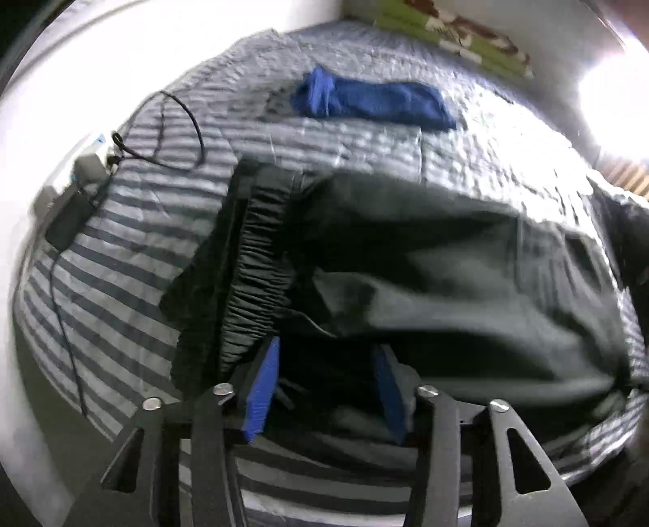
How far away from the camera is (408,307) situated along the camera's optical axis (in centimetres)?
12.9

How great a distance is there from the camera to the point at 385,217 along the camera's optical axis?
5.59 inches

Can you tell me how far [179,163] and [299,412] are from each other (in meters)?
0.265

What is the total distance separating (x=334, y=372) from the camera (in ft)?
0.412

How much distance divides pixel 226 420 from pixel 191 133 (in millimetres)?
319

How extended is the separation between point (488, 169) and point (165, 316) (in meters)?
0.401

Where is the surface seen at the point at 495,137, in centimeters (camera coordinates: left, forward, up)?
(-30.4, 32.4, 25.0)

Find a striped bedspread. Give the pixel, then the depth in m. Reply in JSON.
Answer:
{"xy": [122, 260], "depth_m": 0.170}

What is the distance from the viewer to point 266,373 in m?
0.092

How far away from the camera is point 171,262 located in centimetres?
17.5

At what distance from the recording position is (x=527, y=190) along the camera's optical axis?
0.883 feet

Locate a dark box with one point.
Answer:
(69, 219)

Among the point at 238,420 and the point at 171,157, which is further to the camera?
the point at 171,157

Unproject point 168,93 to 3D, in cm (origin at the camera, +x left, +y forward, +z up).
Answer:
(28.2, 29.1, 32.7)

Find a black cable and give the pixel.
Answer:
[200,140]

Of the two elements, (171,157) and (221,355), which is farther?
(171,157)

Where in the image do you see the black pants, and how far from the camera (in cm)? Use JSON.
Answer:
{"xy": [426, 260], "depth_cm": 14.6}

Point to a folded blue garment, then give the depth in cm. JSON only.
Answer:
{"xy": [373, 101], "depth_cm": 27.5}

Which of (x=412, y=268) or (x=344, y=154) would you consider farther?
(x=344, y=154)

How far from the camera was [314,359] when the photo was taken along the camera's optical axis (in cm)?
12.8

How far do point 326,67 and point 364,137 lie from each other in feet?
0.870

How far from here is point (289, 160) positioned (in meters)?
0.231
